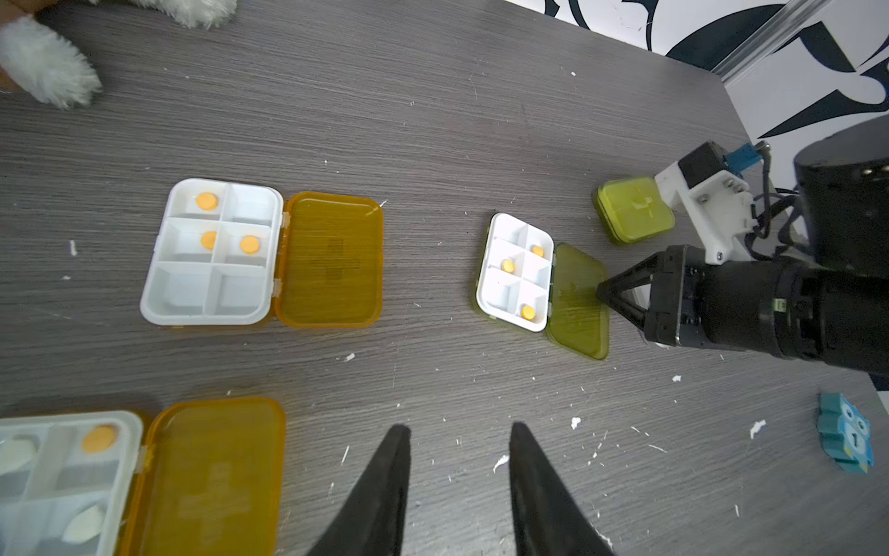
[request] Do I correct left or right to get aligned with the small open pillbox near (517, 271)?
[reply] My answer: right.
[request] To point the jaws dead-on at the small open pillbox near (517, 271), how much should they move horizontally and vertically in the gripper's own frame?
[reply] It's 5.9 cm to the right and 4.0 cm down.
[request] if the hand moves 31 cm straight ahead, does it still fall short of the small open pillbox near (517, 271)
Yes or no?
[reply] No
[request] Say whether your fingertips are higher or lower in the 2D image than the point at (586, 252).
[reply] The fingertips are lower in the 2D image.
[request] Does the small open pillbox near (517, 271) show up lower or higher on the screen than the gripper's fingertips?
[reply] In the photo, the small open pillbox near (517, 271) appears higher than the gripper's fingertips.
